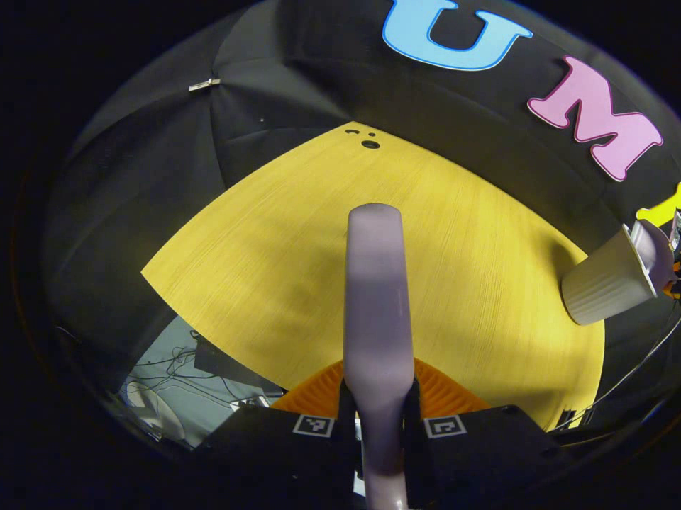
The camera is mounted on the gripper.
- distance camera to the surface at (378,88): 47.9 cm
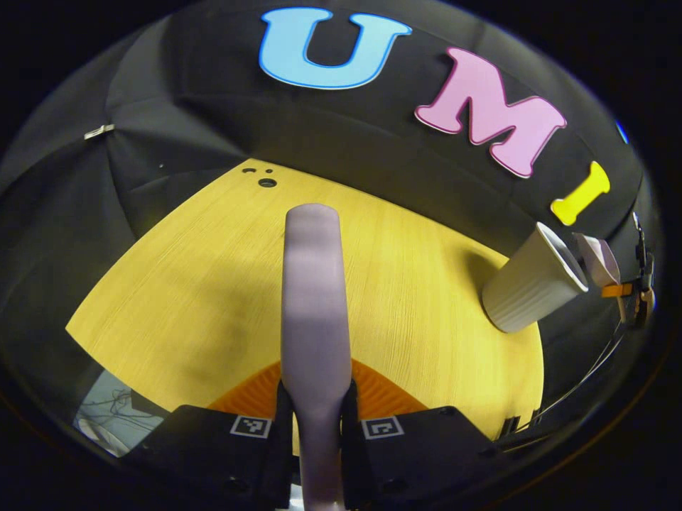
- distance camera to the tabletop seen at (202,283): 33.3 cm
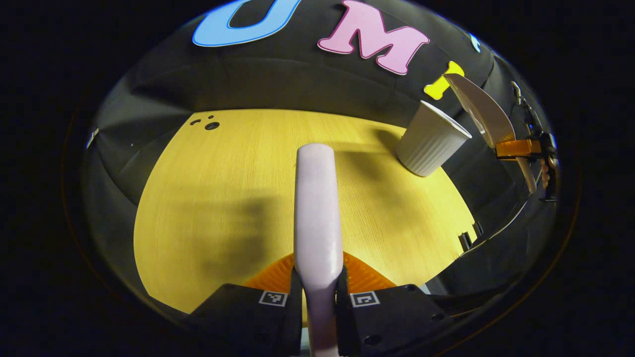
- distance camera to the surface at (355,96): 53.3 cm
